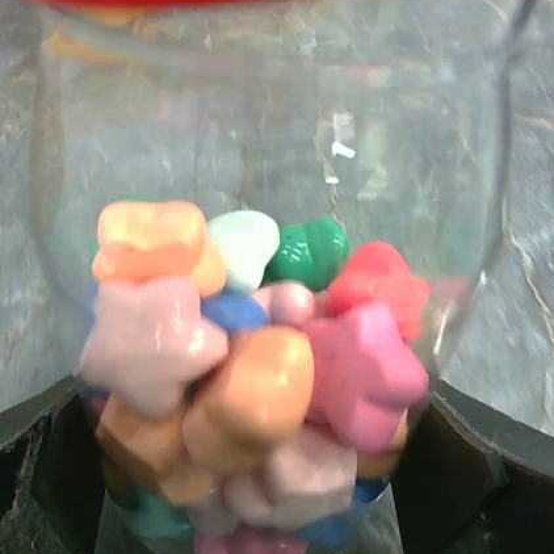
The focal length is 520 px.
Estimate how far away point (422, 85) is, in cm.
25.1
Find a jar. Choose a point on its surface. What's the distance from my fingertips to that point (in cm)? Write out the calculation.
Where the fingertips would meet: at (254, 363), depth ≈ 14.9 cm
Jar: at (268, 191), depth ≈ 20.8 cm
Ahead = object depth - fingertip depth = 20.8 - 14.9 = 5.9 cm
Right of the fingertips ≈ 0.5 cm
Down from the fingertips ≈ -6.2 cm
Straight-line distance = sqrt(ahead^2 + right^2 + down^2) = sqrt(5.9^2 + 0.5^2 + (-6.2)^2) = 8.6 cm
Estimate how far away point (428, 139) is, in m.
0.23
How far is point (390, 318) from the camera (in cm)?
7.9
